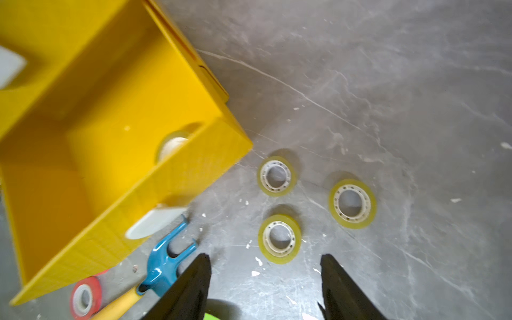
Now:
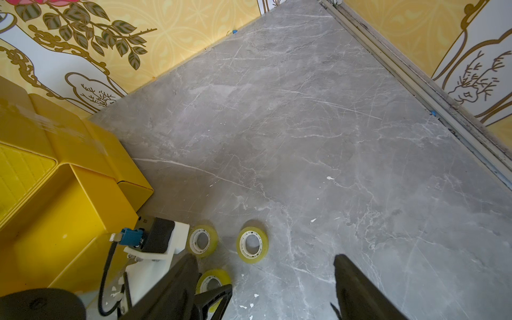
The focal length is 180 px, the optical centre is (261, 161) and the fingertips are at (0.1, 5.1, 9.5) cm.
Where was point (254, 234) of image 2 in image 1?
[355, 191]
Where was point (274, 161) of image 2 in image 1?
[407, 96]
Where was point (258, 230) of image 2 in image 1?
[367, 189]
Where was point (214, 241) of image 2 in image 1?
[292, 182]
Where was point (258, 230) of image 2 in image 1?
[366, 189]
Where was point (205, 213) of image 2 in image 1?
[282, 143]
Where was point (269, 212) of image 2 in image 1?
[382, 168]
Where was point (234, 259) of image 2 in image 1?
[314, 213]
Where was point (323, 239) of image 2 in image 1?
[465, 231]
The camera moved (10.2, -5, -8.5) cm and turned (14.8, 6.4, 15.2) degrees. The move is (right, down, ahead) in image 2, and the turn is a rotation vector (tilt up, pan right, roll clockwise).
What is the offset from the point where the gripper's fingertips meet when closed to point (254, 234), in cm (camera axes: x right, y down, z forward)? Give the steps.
Same point in image 1: (355, 191)
Lens distortion: small
Corrected for the turn = (355, 191) rotated by (-14.8, -6.4, -15.2) degrees = (346, 214)
Shift in x = 346 - 254 = 92 px
Pixels from centre = 346 - 261 = 85 px
Depth = (focal length * move right - pixels from centre * move ahead) / shift = (180 * 10.2 - 85 * (-8.5)) / 92 = (1836 - (-722.5)) / 92 = 2558.5 / 92 = 27.8 cm
Right of the camera ~ -1.1 cm
Down from the camera ~ 10.6 cm
From the fingertips = (right, down, depth) - fingertips = (-1.1, 10.6, 27.8) - (0.1, 5.1, 9.5) = (-1.2, 5.5, 18.3) cm
Between the fingers? no
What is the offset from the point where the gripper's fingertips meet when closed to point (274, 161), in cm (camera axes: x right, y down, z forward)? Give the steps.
Same point in image 1: (407, 96)
Lens distortion: small
Corrected for the turn = (407, 96) rotated by (-14.8, -6.4, -15.2) degrees = (355, 119)
Shift in x = 355 - 274 = 81 px
Pixels from centre = 355 - 261 = 94 px
Depth = (focal length * move right - pixels from centre * move ahead) / shift = (180 * 10.2 - 94 * (-8.5)) / 81 = (1836 - (-799)) / 81 = 2635 / 81 = 32.5 cm
Right of the camera = (x - centre x) * depth / focal length = (274 - 261) * 32.5 / 180 = 2.3 cm
Down from the camera = (y - centre y) * depth / focal length = (161 - 161) * 32.5 / 180 = 0.0 cm
From the fingertips = (right, down, depth) - fingertips = (2.3, 0.0, 32.5) - (0.1, 5.1, 9.5) = (2.2, -5.1, 23.0) cm
Between the fingers? no
